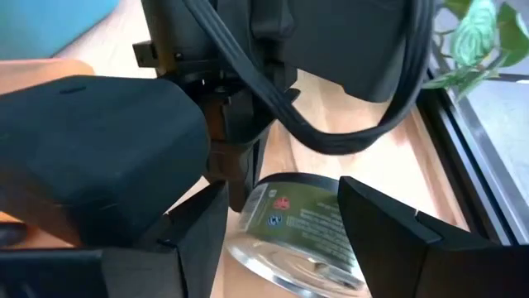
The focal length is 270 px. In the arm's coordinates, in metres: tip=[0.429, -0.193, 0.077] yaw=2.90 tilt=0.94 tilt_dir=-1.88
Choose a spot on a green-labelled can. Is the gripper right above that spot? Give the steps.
Green-labelled can: pixel (301, 228)
Spot straight below the gripper: (283, 209)
Gap right in the image: about 0.007 m
Gap up in the image: about -0.009 m
Image right, in the arm's axes = (cos(yaw), sin(yaw)) = (cos(2.90), sin(2.90)) = (-0.971, 0.239)
Image up, in the arm's axes = (-sin(yaw), cos(yaw)) = (-0.239, -0.971)
Move = gap right * image right + gap up * image up = 0.007 * (-0.971, 0.239) + (-0.009) * (-0.239, -0.971) = (-0.005, 0.010) m
Goal = tip + move = (0.429, -0.193) + (-0.005, 0.010) = (0.424, -0.183) m
Length of the move = sqrt((-0.005)^2 + 0.010^2) = 0.011 m
Lined up (within 0.02 m)? 0.011 < 0.02, so yes
